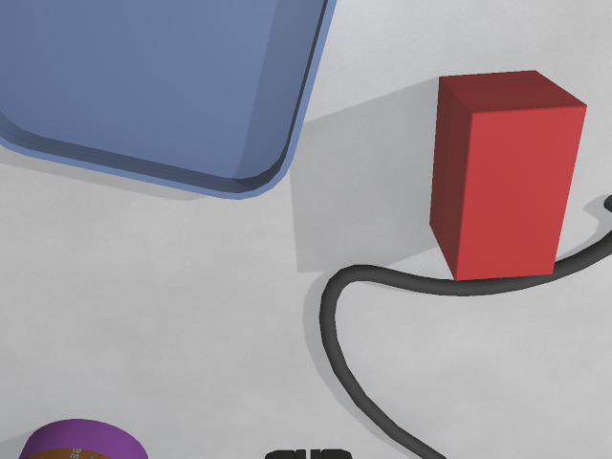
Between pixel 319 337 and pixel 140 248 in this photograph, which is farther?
pixel 319 337

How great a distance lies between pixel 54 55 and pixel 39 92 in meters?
0.013

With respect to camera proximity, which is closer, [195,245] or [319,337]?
[195,245]

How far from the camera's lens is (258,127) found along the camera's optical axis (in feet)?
0.568

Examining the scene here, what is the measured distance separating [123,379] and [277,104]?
0.134 metres

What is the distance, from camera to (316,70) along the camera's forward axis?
0.506 ft

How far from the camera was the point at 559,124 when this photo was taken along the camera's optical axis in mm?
142

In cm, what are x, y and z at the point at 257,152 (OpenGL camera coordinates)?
(-1.5, 2.5, -17.7)

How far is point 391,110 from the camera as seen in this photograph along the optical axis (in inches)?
6.88

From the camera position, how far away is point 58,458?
22.4 cm

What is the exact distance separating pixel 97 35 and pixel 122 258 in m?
0.078

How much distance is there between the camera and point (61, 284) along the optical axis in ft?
0.671

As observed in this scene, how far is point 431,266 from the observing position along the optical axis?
0.206m

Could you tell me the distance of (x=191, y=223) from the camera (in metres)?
0.193

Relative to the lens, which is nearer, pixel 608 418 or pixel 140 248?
pixel 140 248

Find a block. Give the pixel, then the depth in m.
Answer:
(502,172), 0.149 m

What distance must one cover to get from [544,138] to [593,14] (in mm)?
48

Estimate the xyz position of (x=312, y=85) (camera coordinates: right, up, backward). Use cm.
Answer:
(0.2, 4.1, -15.6)
